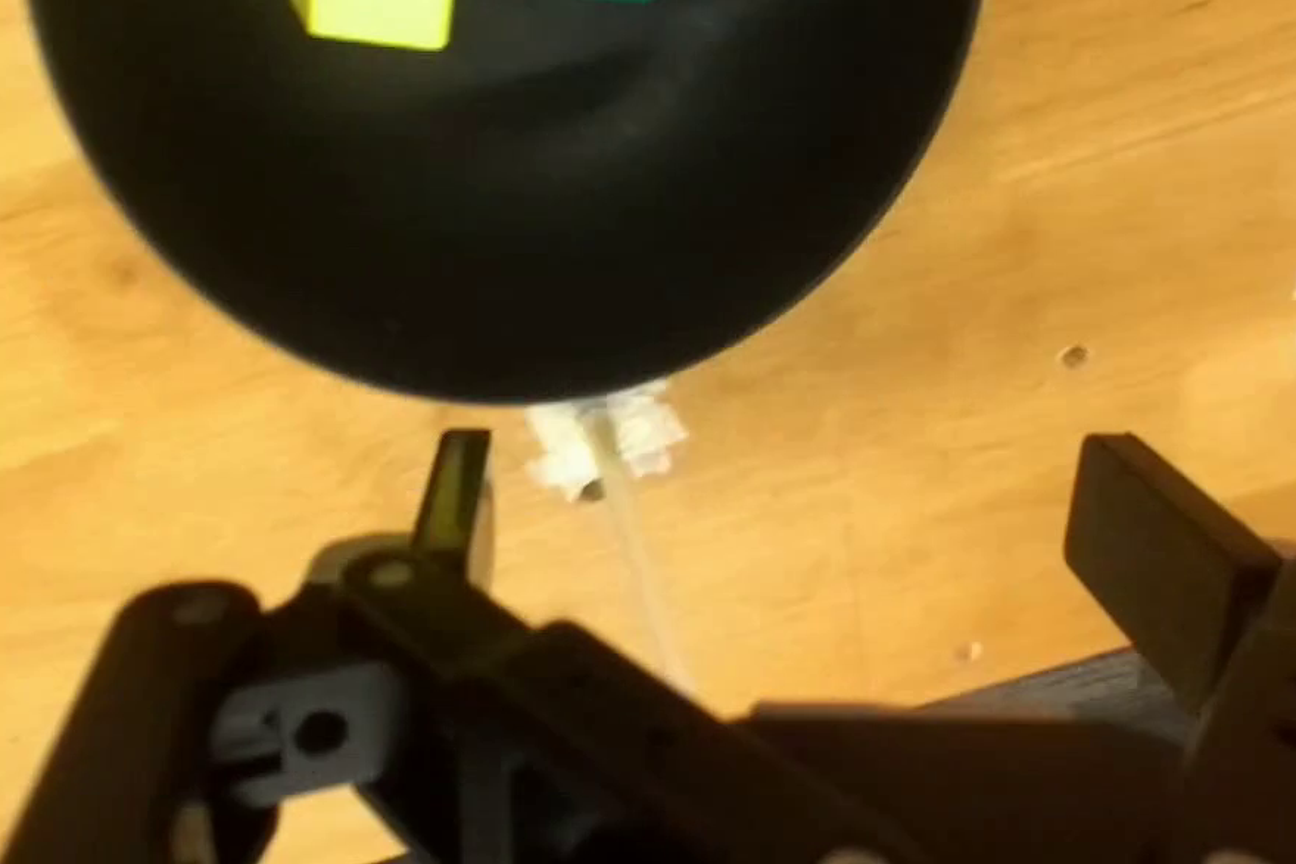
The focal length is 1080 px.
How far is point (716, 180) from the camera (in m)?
0.249
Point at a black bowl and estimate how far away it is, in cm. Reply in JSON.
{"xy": [508, 215], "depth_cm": 26.5}
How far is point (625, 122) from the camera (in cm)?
26.2
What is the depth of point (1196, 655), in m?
0.129
